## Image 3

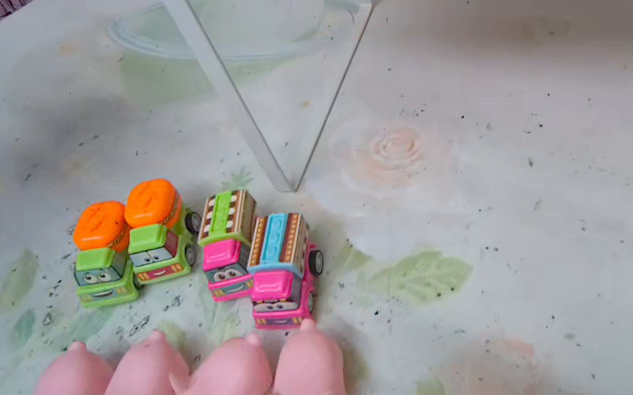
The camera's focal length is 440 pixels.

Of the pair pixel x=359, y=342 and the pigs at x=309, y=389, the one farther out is pixel x=359, y=342.
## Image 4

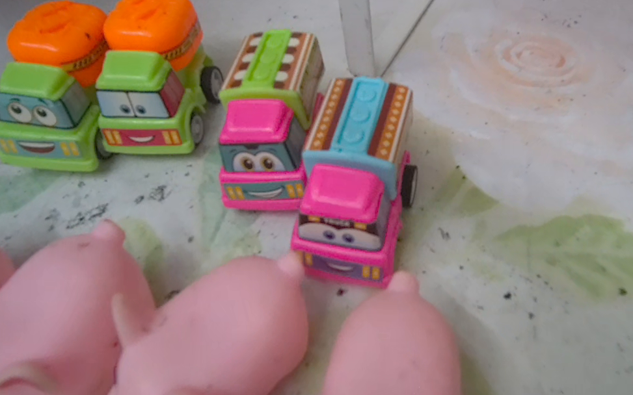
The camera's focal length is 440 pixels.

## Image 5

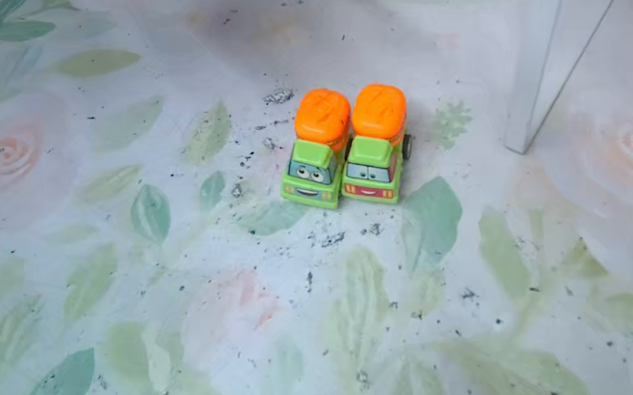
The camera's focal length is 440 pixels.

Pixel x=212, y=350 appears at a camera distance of 21.0 cm.
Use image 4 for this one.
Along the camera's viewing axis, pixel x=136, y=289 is 12.0 cm out.
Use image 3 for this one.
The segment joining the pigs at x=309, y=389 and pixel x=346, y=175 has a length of 13.4 cm.
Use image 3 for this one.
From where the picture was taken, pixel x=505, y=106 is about 27.7 cm away.
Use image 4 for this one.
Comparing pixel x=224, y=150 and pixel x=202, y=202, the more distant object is pixel x=202, y=202.
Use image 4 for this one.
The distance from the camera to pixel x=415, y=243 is 13.2 cm.
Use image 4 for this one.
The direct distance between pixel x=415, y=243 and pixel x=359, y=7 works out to 8.2 cm.
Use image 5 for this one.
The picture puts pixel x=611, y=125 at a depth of 21.7 cm.
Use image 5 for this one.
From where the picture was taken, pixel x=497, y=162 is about 22.3 cm away.
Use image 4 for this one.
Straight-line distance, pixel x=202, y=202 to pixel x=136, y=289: 4.2 cm.
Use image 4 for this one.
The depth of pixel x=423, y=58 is 18.5 cm.
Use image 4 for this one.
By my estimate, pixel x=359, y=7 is 15.6 cm from the camera.
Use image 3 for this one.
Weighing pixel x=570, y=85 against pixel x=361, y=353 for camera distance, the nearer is pixel x=361, y=353.
